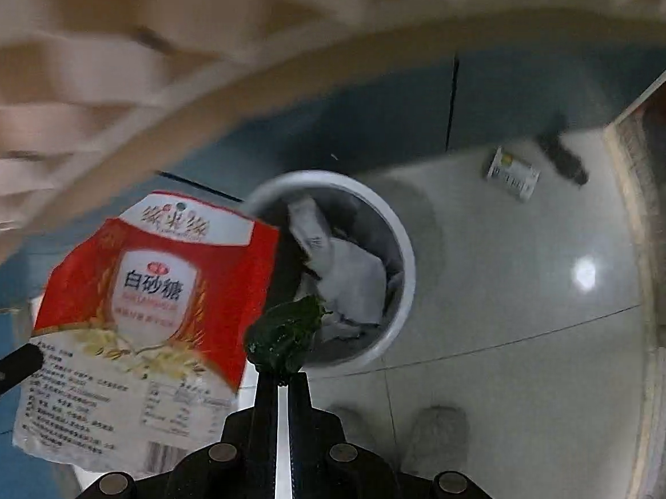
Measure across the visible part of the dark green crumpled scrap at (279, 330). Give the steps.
Actual span: about 2.1 cm
Opposite edges: (257, 319), (311, 347)
Span in the image = sqrt((311 - 257)^2 + (347 - 319)^2) = 61 px
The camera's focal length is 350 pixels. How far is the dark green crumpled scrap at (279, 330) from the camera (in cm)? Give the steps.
Depth = focal length * actual span / span in the image = 350 * 2.1 / 61 = 12.0 cm
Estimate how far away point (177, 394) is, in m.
0.177
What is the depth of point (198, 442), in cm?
17.0
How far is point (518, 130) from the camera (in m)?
0.462
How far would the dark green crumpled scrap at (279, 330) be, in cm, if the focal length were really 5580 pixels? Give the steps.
Depth = focal length * actual span / span in the image = 5580 * 2.1 / 61 = 192.1 cm
